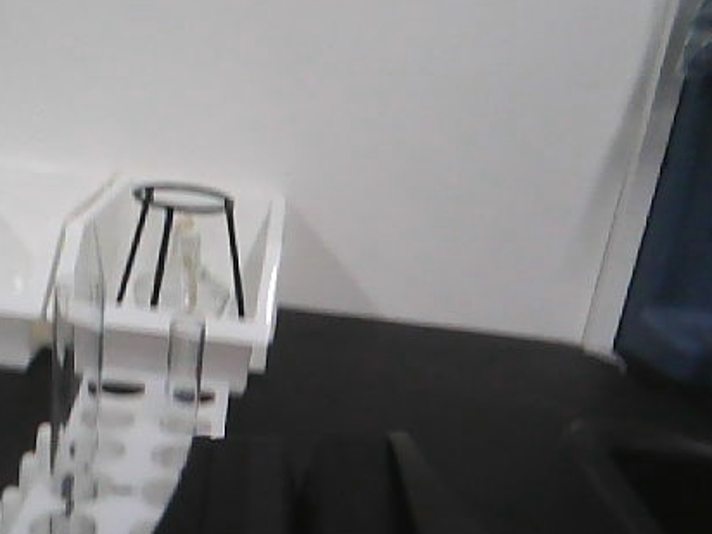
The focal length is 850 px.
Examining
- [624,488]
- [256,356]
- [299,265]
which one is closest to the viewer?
[624,488]

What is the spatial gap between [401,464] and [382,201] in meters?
0.710

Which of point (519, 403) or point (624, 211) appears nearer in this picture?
point (519, 403)

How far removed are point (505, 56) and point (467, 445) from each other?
360mm

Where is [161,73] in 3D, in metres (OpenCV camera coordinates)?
(-0.174, -0.174, 0.760)

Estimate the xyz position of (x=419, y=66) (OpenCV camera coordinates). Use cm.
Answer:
(5.6, -18.0, 77.7)

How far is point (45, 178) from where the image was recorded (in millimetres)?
768

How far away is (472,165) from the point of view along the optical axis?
0.807 metres

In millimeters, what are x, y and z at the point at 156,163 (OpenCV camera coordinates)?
(-185, -96, 783)

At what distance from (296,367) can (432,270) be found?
0.652 feet

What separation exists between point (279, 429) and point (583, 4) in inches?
18.26

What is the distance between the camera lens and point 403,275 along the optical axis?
833 mm

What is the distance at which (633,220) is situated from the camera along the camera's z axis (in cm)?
82.5

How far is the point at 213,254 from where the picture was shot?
698 mm

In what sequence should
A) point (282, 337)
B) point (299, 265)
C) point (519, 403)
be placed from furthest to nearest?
point (299, 265) → point (282, 337) → point (519, 403)

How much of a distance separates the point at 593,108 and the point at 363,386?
0.339m

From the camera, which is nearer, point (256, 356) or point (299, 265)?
point (256, 356)

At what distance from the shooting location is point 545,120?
800mm

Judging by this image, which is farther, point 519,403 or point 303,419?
point 519,403

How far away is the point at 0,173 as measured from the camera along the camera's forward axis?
0.764 m

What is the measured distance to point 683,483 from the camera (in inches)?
25.81

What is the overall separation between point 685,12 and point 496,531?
487 mm

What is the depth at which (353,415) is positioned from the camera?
63.1 centimetres
